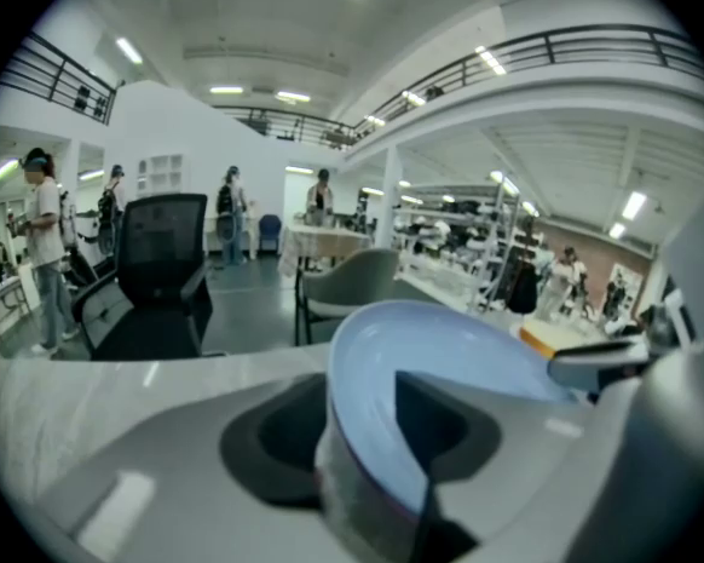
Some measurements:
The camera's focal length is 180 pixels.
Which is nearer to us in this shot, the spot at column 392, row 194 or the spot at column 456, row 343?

the spot at column 456, row 343

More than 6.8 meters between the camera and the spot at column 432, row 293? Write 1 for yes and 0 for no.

0

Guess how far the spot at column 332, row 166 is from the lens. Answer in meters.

4.64 meters

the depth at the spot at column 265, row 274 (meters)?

2.60 meters

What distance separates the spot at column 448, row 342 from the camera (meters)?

0.18 meters

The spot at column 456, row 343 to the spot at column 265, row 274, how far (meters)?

2.81 meters

